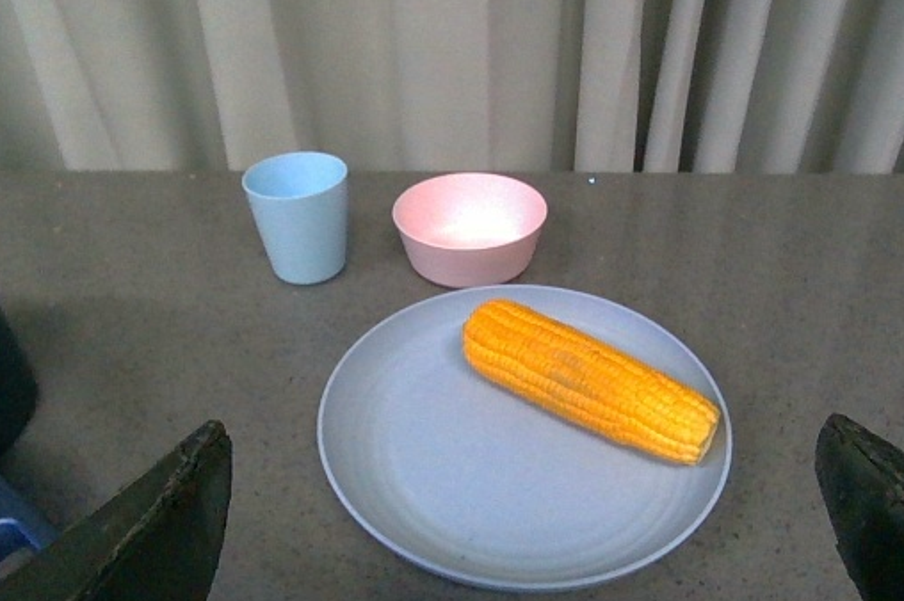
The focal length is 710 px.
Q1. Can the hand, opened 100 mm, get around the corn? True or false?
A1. True.

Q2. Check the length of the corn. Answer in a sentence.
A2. The maximum extent of the corn is roughly 155 mm.

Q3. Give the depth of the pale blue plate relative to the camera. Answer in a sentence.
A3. From where the picture was taken, the pale blue plate is about 386 mm away.

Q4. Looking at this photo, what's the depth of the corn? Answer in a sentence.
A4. The picture puts the corn at a depth of 388 mm.

